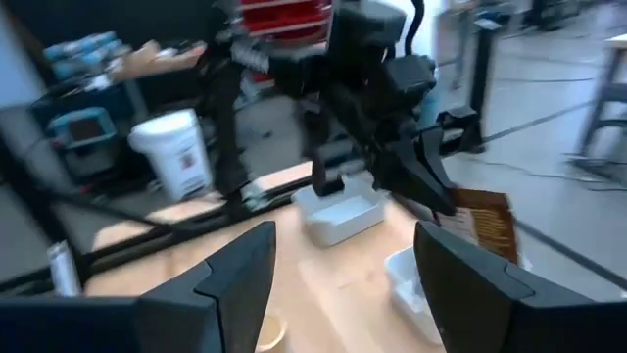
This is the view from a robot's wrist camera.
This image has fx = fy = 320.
claw tip to the pouch at (486, 221) distance	192 millimetres.
